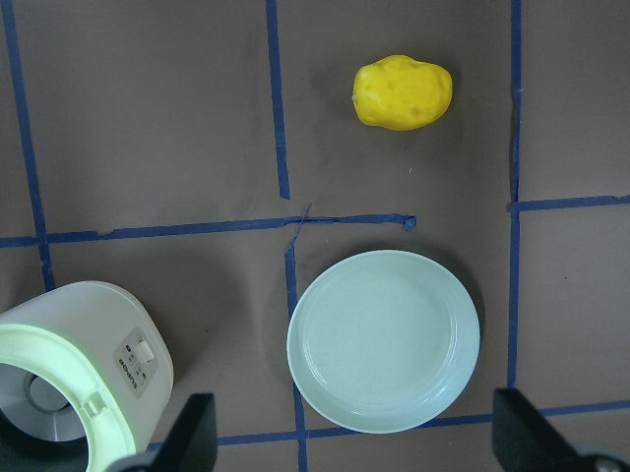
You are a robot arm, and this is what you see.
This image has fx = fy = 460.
[INFO] remaining stroke from fingertips to the button seen at 145,354 (inches): 9.2
[INFO] TCP lateral offset to the button seen at 145,354 (inches; use signs: + is left): +6.4
